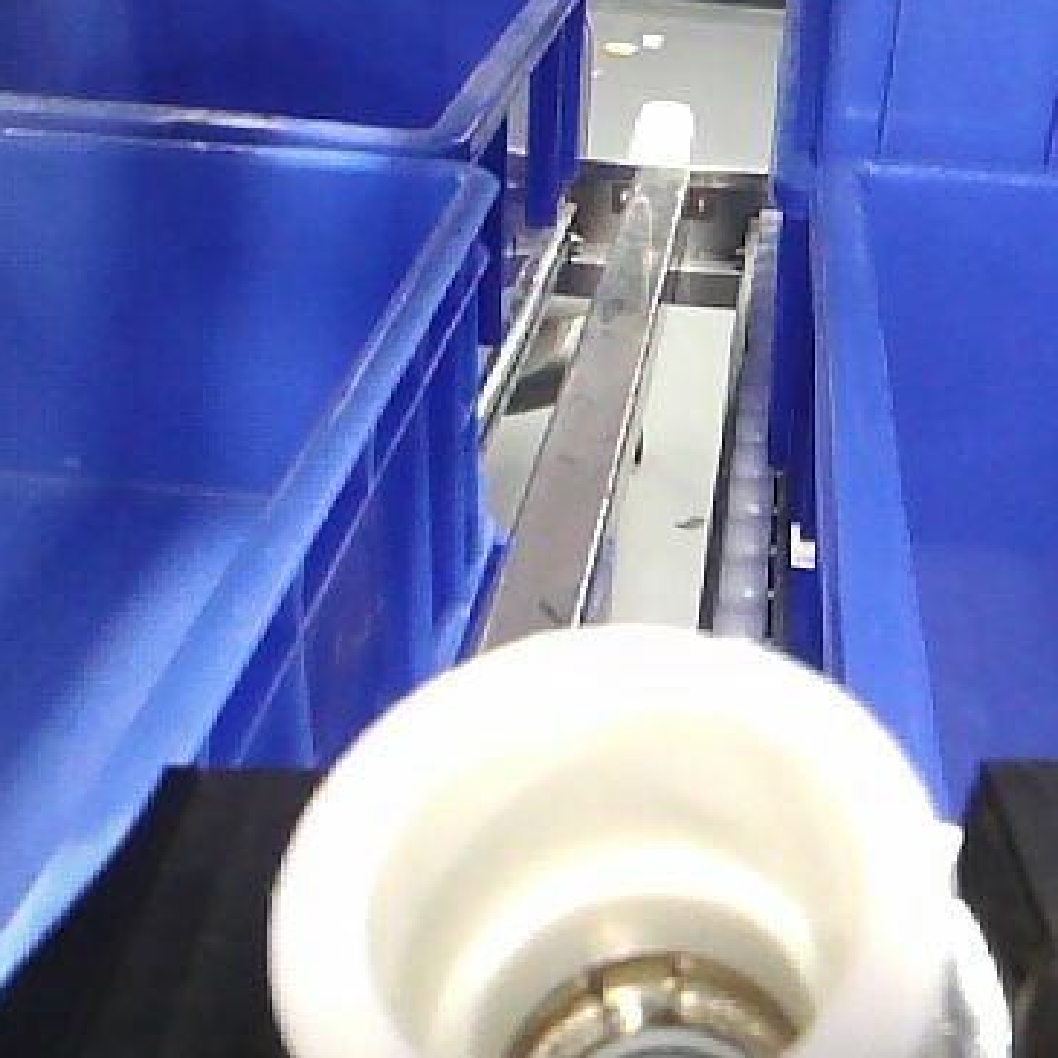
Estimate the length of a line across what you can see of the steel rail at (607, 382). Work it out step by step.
Actual size ≈ 4.0 cm
Endpoints: (566, 372), (639, 391)
Size in pixels = √((639 − 566)² + (391 − 372)²) = 75 px
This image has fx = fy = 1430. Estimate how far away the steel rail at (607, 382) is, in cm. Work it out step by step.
Depth = focal length × actual size ÷ size in pixels = 1430 × 4.0 ÷ 75 = 76.3 cm
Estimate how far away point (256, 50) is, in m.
0.982
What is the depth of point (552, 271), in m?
0.888
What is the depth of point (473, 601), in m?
0.590
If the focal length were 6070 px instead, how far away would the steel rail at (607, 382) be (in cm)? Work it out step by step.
Depth = focal length × actual size ÷ size in pixels = 6070 × 4.0 ÷ 75 = 323.7 cm
